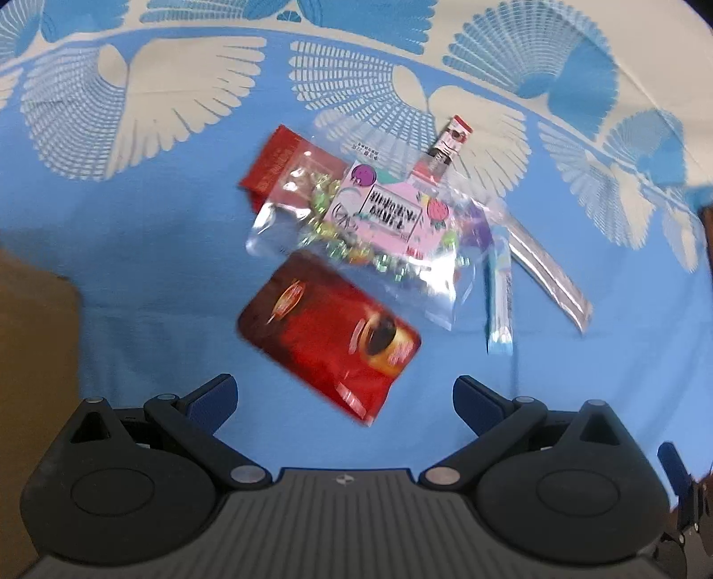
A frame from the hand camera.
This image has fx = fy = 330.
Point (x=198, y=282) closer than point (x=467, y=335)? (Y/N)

Y.

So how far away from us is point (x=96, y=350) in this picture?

18.2 cm.

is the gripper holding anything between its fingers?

no, it's empty

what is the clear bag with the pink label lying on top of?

other small packets on the cloth

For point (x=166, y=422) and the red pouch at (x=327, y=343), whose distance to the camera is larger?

The red pouch at (x=327, y=343).

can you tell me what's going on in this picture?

a black two-fingered gripper is held over a blue cloth with white fan-like patterns, where a few small packets and a clear bag with a pink label are lying.

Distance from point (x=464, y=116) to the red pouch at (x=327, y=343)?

26.5 cm.

